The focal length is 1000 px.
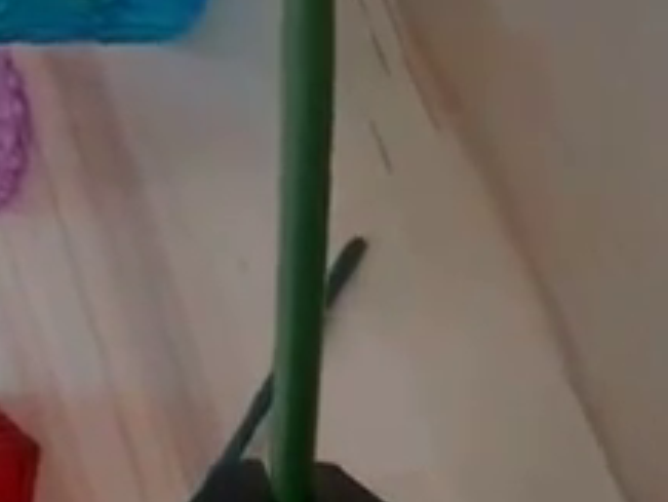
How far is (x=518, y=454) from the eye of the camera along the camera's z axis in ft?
0.729

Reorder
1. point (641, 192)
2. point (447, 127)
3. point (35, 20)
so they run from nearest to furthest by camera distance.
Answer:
point (641, 192) < point (447, 127) < point (35, 20)

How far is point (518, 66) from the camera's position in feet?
0.727

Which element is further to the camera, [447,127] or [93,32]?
[93,32]

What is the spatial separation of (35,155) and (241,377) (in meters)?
0.138

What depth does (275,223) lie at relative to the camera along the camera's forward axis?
0.906 feet

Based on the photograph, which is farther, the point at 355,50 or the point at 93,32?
the point at 93,32

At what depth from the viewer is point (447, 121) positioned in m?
0.235

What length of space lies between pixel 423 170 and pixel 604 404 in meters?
0.068

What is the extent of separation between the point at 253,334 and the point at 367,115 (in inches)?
2.84

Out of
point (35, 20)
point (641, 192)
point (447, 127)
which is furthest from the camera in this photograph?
point (35, 20)

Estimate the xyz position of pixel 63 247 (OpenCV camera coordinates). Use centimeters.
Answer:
(-9.9, -0.1, 35.7)

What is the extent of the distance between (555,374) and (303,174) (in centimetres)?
13.5

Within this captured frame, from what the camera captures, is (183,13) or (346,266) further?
(183,13)

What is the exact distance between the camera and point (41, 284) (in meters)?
0.369

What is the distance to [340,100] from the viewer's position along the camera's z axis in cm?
25.8

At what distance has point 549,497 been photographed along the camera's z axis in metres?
0.217

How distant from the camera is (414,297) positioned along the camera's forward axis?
0.794 feet

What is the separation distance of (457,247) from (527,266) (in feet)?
0.063

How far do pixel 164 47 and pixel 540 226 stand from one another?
0.145m

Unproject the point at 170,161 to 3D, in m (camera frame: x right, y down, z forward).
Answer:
(-0.051, -0.027, 0.309)

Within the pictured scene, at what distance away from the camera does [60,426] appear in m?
0.364

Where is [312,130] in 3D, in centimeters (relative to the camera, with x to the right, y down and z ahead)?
(-0.2, -1.1, 9.4)
